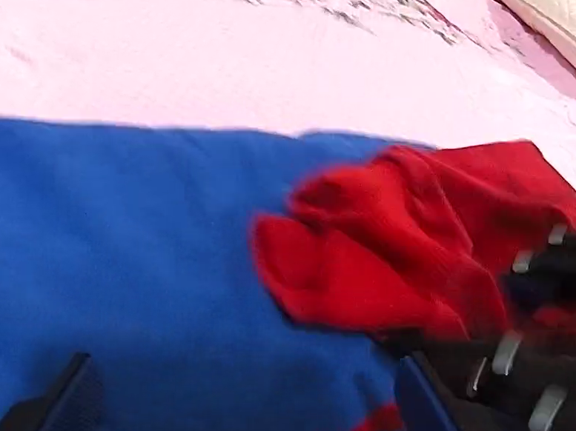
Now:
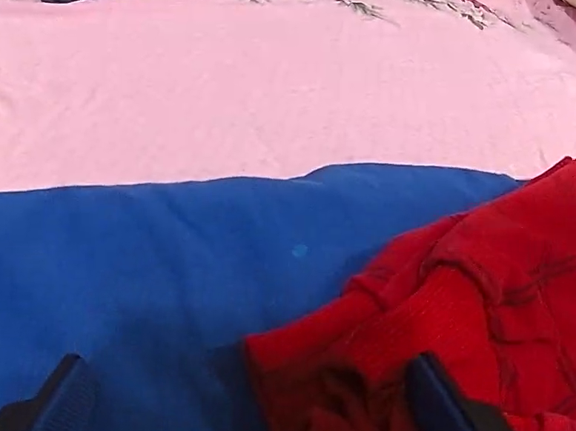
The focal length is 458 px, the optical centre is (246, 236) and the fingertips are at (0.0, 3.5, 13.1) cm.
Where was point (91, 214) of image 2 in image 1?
[121, 146]
